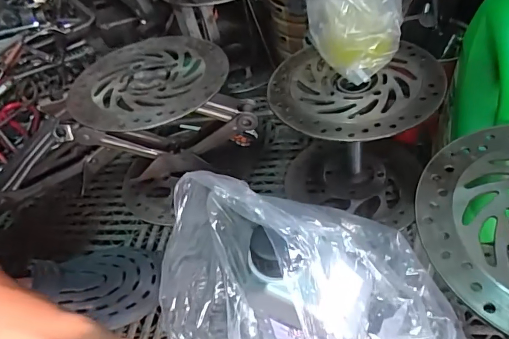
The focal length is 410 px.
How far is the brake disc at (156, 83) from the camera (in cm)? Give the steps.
Edge pixels: (67, 112), (227, 58)
True size ≈ 23.3 cm
Size in pixels = √((227 − 67)² + (112 − 58)²) = 169 px
Depth = focal length × true size / size in pixels = 410 × 23.3 / 169 = 56.5 cm
